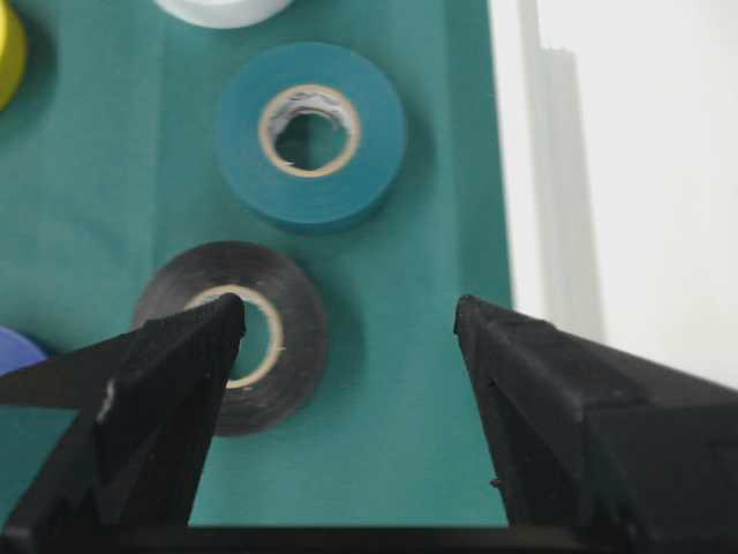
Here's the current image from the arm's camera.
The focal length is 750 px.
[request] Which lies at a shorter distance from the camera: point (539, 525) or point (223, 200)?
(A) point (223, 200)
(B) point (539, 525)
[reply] (B) point (539, 525)
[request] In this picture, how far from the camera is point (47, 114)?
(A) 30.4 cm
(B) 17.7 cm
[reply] (A) 30.4 cm
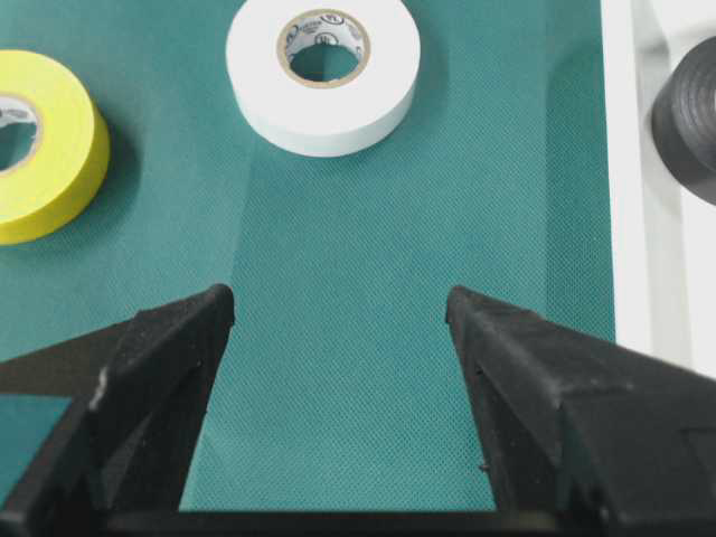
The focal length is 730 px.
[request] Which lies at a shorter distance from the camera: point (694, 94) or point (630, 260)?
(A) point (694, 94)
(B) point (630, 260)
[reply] (B) point (630, 260)
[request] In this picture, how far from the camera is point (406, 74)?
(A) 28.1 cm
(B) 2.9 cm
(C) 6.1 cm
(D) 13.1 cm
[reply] (A) 28.1 cm
